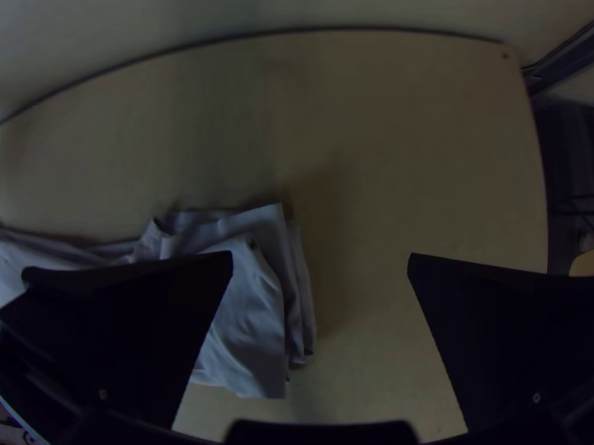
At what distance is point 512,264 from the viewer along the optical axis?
253 mm

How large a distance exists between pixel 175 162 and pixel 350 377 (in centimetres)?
28.7

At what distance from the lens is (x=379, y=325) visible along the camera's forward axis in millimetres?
264

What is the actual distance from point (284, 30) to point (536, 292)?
1.089 ft

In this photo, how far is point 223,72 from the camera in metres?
0.260

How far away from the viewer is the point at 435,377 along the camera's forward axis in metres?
0.265

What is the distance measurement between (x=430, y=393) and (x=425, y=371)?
0.040 meters

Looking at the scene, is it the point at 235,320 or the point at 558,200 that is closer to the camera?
the point at 235,320

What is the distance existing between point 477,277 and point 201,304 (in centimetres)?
8.3

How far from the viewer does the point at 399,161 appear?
25.5cm

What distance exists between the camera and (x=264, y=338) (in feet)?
0.725

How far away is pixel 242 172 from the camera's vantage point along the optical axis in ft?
0.863

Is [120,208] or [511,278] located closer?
[511,278]

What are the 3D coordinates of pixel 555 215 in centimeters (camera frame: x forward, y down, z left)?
(102.0, 1.6, -133.5)

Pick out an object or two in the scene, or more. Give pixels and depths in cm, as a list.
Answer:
- shirt [244,330]: 22.2 cm

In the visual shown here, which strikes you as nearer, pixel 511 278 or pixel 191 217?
pixel 511 278

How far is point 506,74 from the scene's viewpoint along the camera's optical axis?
0.788 feet

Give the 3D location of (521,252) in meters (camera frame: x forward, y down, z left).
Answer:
(0.251, 0.044, -0.256)
